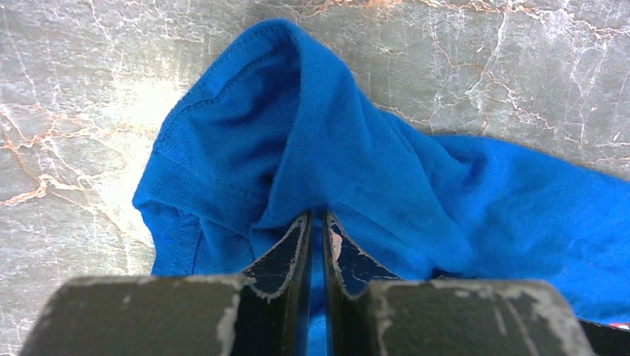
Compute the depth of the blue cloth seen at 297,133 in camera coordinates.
~11.9 centimeters

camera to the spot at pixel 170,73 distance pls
~11.9 centimeters

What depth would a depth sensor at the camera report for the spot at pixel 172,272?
~14.2 centimeters

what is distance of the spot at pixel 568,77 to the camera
~16.9 centimeters

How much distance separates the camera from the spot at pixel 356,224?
~15.6 centimeters

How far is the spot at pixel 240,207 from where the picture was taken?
~13.5 centimeters

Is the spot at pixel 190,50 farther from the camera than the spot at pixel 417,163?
No

